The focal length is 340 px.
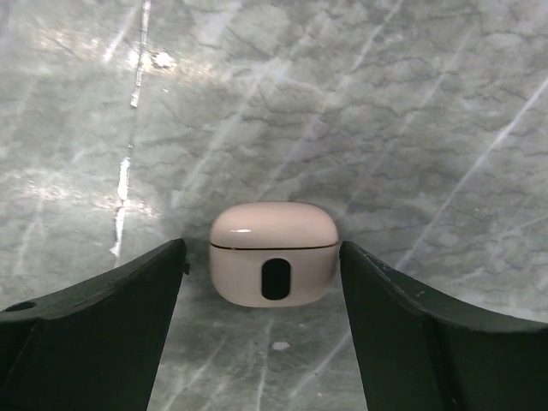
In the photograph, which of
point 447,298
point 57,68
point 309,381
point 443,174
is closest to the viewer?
point 447,298

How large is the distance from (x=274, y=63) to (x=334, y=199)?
0.208ft

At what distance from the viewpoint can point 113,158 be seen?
0.463 feet

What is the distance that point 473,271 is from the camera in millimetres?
167

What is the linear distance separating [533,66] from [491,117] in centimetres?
2.7

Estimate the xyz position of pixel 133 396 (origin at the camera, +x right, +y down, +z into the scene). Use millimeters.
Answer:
(-43, 58, 102)

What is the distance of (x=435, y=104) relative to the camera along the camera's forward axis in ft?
0.477

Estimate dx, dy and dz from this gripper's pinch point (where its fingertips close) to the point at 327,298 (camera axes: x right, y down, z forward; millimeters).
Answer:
(33, 27, 16)

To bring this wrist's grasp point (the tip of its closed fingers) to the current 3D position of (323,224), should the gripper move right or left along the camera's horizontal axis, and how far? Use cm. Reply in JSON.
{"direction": "right", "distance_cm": 2.6}

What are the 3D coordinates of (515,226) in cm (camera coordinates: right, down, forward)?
(11.9, 0.9, 16.3)

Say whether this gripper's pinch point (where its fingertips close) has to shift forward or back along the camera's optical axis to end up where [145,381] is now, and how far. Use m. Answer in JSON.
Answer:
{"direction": "back", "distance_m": 0.038}

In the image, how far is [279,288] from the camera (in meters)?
0.135

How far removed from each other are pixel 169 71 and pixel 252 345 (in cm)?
13.3

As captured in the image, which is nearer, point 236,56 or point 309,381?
point 236,56

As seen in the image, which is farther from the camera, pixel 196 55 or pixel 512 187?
pixel 512 187

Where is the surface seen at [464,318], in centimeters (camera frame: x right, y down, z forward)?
(3.8, 2.2, 6.6)

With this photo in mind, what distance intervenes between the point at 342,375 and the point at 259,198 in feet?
0.349

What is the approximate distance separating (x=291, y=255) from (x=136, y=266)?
57mm

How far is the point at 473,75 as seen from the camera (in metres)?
0.143

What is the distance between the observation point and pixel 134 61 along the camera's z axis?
0.132 meters

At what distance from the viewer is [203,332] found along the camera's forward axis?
0.540ft

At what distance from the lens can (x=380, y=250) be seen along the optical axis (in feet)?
0.527

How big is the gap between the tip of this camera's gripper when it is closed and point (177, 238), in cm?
3.8

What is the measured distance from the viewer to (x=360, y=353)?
0.370 ft

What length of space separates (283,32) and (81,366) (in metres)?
0.131

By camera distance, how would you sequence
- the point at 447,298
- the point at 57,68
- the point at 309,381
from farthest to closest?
the point at 309,381, the point at 57,68, the point at 447,298

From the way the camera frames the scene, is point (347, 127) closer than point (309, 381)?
Yes
